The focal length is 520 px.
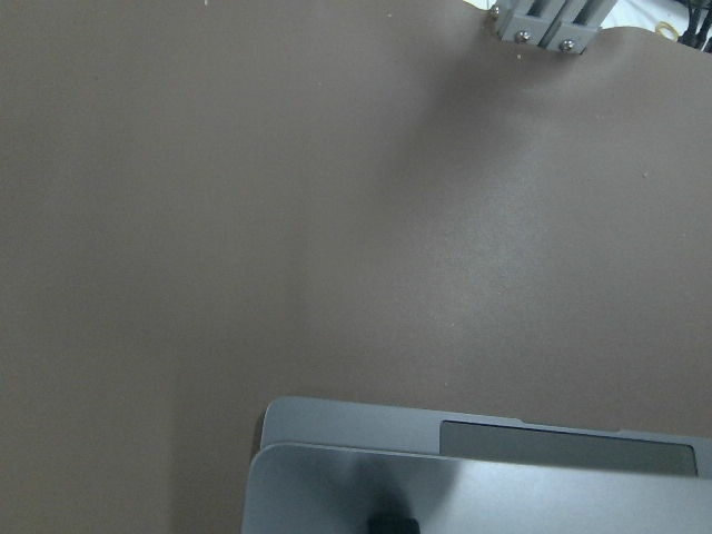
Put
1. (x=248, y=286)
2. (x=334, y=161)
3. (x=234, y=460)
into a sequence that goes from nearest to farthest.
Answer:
(x=234, y=460)
(x=248, y=286)
(x=334, y=161)

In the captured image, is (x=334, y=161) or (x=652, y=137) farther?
(x=652, y=137)

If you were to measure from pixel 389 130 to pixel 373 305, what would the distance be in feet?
0.378

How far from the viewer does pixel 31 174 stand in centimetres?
27.7

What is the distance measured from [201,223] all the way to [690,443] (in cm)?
28.4

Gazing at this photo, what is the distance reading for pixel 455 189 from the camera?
0.315 m

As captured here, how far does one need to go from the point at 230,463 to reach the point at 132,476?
0.043 m

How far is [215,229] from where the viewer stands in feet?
0.923

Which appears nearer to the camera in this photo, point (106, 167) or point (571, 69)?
point (106, 167)

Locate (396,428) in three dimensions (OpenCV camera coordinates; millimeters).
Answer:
(19, 77, 250)

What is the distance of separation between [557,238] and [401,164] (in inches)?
4.14

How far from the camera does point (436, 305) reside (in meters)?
0.285

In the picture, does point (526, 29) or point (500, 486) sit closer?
point (500, 486)

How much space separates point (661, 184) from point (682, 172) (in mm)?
21

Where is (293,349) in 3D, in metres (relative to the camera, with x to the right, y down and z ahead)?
(-0.032, 0.041, 0.264)

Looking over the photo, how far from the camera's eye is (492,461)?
0.249 meters

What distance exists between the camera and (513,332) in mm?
287

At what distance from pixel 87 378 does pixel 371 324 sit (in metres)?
0.140

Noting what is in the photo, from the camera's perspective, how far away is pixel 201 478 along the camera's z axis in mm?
236

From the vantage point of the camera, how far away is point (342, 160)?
1.016 feet

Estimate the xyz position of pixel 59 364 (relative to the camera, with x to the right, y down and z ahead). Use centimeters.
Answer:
(-14.1, 4.5, 24.5)

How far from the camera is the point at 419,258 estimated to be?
29.4 cm

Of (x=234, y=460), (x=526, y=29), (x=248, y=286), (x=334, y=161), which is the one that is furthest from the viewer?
(x=526, y=29)
